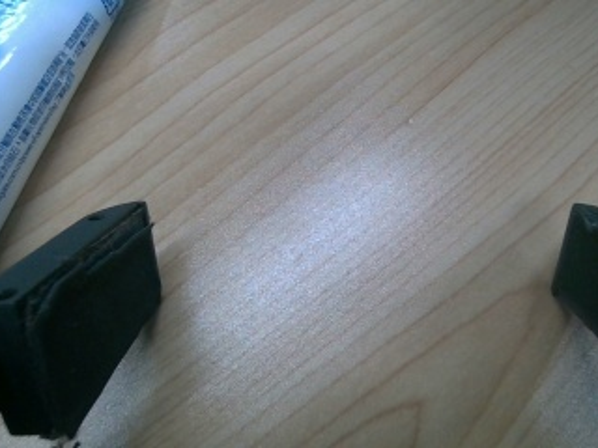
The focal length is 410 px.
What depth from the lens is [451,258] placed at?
9.9 cm

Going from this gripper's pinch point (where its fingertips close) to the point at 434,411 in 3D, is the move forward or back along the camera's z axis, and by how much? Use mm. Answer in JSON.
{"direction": "back", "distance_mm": 24}

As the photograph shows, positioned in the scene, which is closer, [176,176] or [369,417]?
[369,417]

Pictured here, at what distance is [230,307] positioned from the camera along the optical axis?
97 mm

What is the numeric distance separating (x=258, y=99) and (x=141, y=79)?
0.119 feet

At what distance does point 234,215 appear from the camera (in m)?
0.106

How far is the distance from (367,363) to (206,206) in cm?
5.6

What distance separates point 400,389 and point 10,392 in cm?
7.0

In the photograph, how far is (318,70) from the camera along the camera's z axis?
0.123 meters

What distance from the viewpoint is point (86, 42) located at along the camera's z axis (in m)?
0.116

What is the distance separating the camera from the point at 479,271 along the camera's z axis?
0.097 m

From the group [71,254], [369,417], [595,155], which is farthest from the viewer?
[595,155]

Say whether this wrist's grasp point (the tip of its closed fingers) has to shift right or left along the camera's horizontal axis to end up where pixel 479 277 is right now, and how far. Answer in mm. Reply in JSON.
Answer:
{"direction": "right", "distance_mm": 26}

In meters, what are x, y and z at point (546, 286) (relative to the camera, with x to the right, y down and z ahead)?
(0.061, 0.015, 0.095)

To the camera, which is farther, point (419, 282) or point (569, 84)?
point (569, 84)

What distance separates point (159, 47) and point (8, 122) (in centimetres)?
5.0

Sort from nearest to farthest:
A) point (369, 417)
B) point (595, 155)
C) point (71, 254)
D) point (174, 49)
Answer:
point (71, 254), point (369, 417), point (595, 155), point (174, 49)

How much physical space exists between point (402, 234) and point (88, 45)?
10.1cm

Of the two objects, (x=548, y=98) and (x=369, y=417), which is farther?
(x=548, y=98)

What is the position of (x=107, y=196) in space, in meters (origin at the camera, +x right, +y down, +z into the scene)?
(-0.050, -0.007, 0.110)

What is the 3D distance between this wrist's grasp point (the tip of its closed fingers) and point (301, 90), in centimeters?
4.6

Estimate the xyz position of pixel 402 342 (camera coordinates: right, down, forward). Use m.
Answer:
(0.024, 0.027, 0.092)

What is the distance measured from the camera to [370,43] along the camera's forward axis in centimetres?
12.7

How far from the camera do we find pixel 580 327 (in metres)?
0.091

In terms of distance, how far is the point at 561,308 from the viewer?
0.093 meters

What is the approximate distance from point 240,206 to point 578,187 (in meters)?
0.092

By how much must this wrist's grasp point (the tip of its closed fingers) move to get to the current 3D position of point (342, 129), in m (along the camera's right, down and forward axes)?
(-0.006, -0.029, 0.004)
